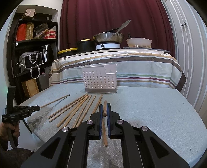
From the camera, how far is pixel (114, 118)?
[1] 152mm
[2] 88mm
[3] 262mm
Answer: 2
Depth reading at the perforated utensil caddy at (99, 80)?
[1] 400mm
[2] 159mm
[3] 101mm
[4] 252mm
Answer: 1
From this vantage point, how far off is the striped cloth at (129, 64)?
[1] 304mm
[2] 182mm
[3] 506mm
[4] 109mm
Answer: 3
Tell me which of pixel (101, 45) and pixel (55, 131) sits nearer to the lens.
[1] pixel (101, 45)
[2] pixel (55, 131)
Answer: 2
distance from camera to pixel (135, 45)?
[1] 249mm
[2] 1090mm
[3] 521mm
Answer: 3
